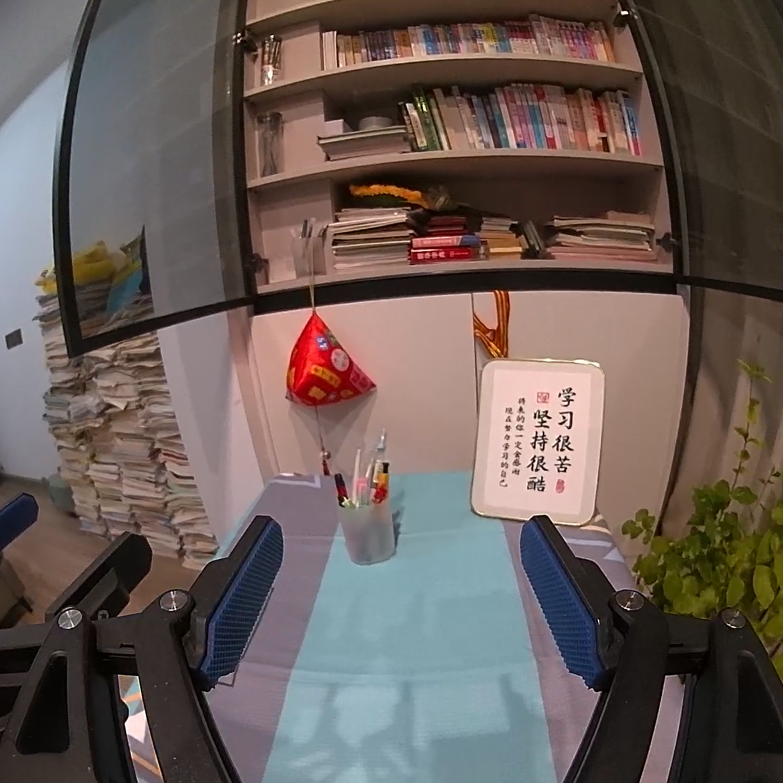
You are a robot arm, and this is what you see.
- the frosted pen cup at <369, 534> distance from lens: 488 mm
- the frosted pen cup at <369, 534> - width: 64 mm
